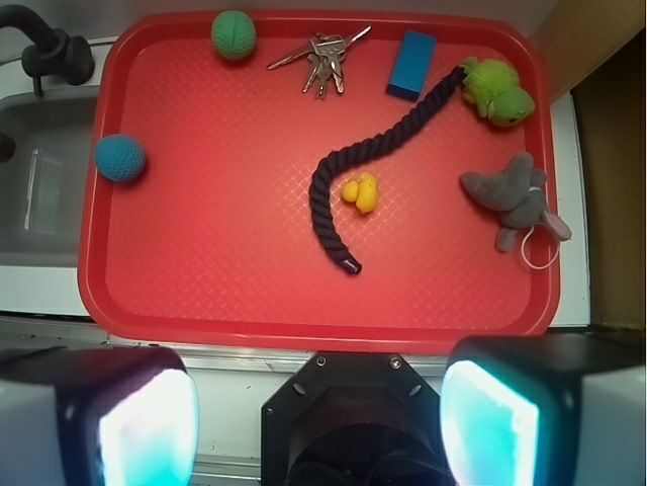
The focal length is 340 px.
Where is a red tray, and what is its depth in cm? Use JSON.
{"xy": [302, 330], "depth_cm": 28.8}
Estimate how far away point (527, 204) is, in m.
0.270
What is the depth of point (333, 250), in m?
0.296
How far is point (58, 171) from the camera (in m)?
0.328
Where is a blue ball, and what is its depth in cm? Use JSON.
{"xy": [120, 157], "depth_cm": 28.6}
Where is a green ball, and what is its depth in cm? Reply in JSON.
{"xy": [234, 35], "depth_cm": 29.9}
